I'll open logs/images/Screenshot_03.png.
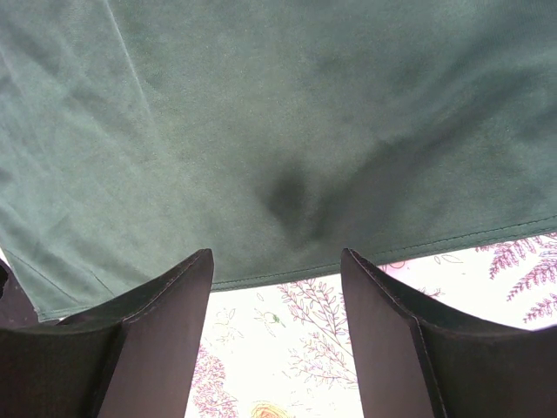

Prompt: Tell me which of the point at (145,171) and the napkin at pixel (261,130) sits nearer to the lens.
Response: The napkin at pixel (261,130)

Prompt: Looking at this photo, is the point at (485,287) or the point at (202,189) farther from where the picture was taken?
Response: The point at (202,189)

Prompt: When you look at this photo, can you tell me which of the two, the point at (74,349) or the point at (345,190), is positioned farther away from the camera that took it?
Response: The point at (345,190)

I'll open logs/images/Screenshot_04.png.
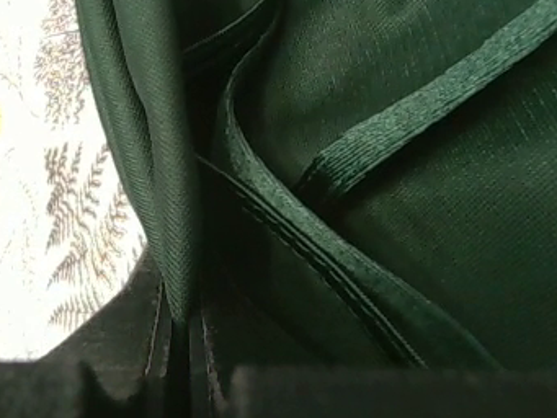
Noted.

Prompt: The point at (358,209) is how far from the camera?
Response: 4.9 inches

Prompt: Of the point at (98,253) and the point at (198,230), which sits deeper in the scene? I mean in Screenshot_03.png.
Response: The point at (98,253)

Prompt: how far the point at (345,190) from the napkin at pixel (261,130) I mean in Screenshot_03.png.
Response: 2.1 inches

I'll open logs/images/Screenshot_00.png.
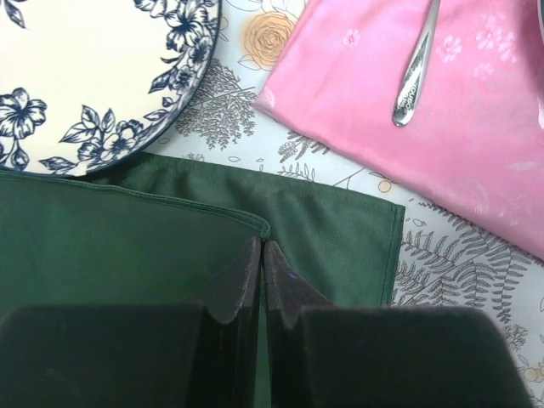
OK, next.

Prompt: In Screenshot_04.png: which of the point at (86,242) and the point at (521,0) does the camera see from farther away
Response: The point at (86,242)

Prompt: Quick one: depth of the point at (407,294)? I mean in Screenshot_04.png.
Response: 4.4 inches

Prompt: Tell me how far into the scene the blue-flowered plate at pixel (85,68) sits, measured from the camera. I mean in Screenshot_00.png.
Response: 9.0 inches

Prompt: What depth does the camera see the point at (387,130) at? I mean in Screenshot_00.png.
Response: 8.7 inches

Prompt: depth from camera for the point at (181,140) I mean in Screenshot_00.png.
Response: 9.2 inches

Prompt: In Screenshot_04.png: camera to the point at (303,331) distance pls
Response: 5.0 inches

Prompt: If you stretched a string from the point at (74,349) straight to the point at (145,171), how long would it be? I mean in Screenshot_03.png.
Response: 7.1 inches

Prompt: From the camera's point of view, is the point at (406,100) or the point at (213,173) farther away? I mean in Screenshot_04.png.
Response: The point at (213,173)

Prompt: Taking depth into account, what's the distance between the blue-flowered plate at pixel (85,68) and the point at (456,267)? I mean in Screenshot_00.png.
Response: 11.3 inches

